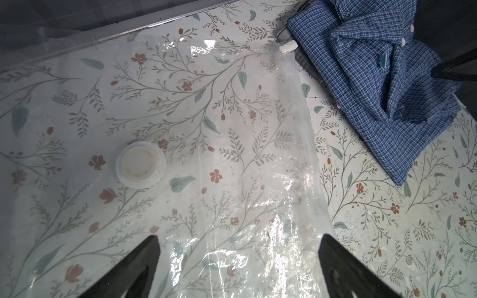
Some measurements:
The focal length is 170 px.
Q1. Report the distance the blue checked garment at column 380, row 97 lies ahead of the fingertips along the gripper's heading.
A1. 22.3cm

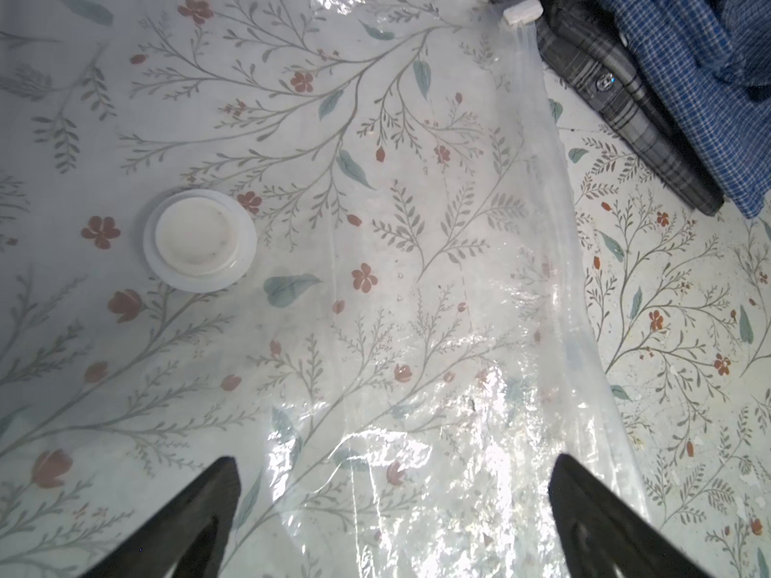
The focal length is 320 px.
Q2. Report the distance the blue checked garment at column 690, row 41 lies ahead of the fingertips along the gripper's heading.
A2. 23.0cm

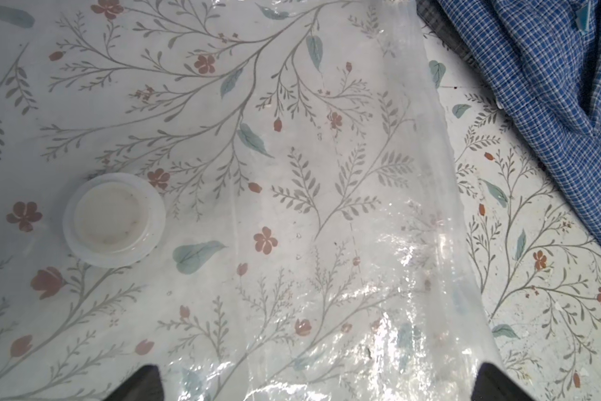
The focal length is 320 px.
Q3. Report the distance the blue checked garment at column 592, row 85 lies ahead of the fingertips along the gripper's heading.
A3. 23.2cm

